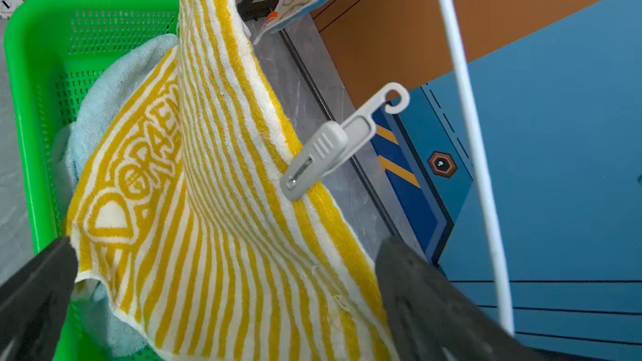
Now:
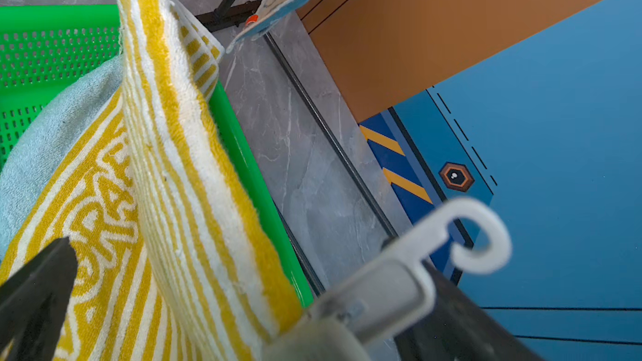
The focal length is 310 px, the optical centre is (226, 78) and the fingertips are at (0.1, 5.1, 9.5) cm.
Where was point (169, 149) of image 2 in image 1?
[229, 74]
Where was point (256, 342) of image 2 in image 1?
[276, 176]
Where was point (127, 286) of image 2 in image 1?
[168, 203]
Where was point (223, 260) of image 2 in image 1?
[261, 131]
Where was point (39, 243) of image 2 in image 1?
[107, 164]
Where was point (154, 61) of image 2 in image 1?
[220, 21]
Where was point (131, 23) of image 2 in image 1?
out of view
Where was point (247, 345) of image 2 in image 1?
[271, 180]
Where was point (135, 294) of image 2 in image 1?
[174, 209]
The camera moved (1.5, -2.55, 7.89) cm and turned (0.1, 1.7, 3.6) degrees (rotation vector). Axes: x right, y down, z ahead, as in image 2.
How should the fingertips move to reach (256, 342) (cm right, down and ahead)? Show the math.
Same point in image 1: (276, 176)
Lens distortion: small
Without the rotation = (276, 176) rotated by (-0.1, -1.7, -3.6) degrees = (273, 173)
Disparity in y = 173 − 342 = -169 px
Pixels from centre = 173 − 78 = 95 px
Depth = (focal length × move down − pixels from centre × move ahead) ÷ disparity = (310 × (-2.55) − 95 × 7.89) ÷ (-169) = (-790.5 − 749.55) ÷ (-169) = -1540.05 ÷ (-169) = 9.1 cm
Right of the camera ≈ 0.9 cm
Down from the camera ≈ 7.3 cm
From the fingertips = (right, down, depth) − fingertips = (0.9, 7.3, 9.1) − (0.1, 5.1, 9.5) = (0.8, 2.2, -0.4) cm
Would closing now pinch that exact spot? maybe
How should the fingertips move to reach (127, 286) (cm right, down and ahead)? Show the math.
Same point in image 1: (168, 203)
Lens distortion: small
Without the rotation = (168, 203) rotated by (-0.1, -1.7, -3.6) degrees = (166, 208)
Disparity in y = 208 − 286 = -78 px
Pixels from centre = 208 − 78 = 130 px
Depth = (focal length × move down − pixels from centre × move ahead) ÷ disparity = (310 × (-2.55) − 130 × 7.89) ÷ (-78) = (-790.5 − 1025.7) ÷ (-78) = -1816.2 ÷ (-78) = 23.3 cm
Right of the camera ≈ -7.4 cm
Down from the camera ≈ 14.6 cm
From the fingertips = (right, down, depth) − fingertips = (-7.4, 14.6, 23.3) − (0.1, 5.1, 9.5) = (-7.5, 9.5, 13.8) cm
Would closing now pinch that exact spot? no
